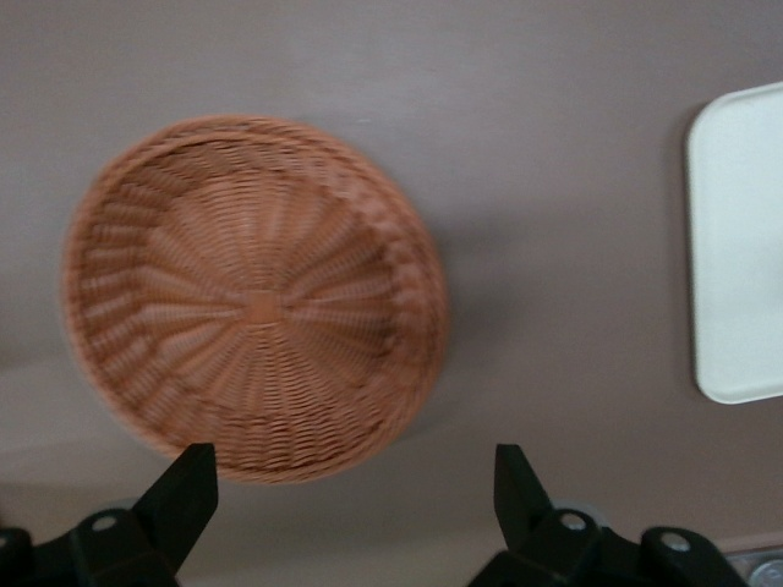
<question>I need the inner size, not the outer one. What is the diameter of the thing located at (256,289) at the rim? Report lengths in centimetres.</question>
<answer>27.6cm</answer>
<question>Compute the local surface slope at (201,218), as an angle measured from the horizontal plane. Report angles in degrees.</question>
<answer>2°</answer>
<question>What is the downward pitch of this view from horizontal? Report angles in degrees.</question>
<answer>74°</answer>
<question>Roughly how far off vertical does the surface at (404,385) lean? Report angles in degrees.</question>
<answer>38°</answer>
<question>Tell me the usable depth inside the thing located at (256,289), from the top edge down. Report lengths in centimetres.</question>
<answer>4.5cm</answer>
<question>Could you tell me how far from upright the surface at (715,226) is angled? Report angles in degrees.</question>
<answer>90°</answer>
